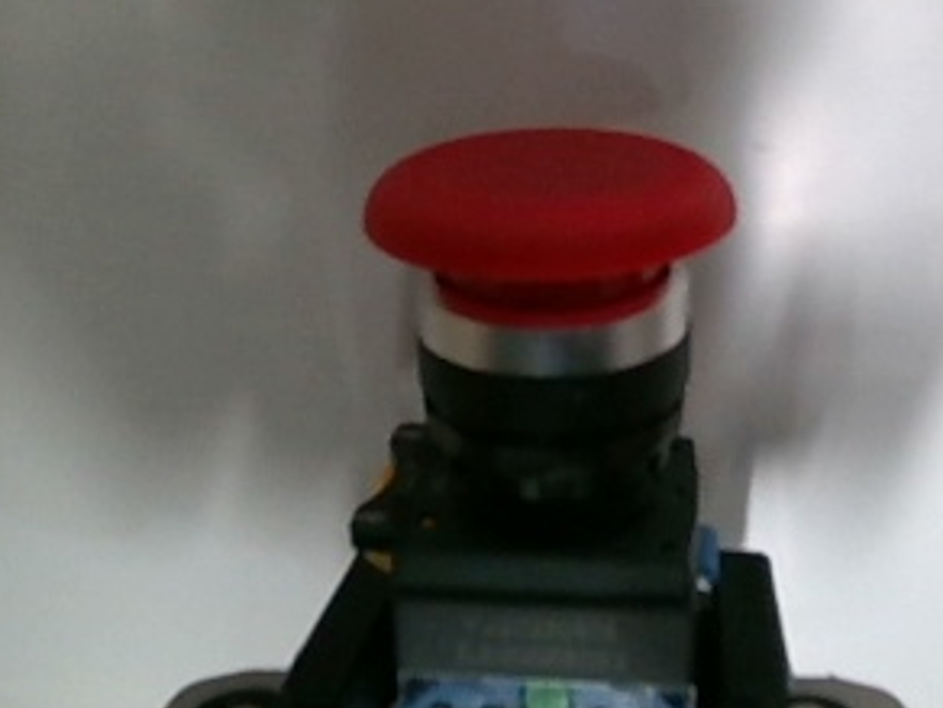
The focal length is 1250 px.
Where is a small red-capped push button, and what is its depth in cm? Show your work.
Position in the image: (537, 224)
Endpoints: (366, 227), (728, 227)
Span in pixels = 728 - 366 = 362 px
True span ≈ 3.6 cm
Distance from the camera = focal length · true span / span in pixels = 1250 · 3.6 / 362 = 12.4 cm
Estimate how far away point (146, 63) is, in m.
0.163
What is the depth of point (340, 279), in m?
0.170
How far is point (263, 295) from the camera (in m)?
0.170
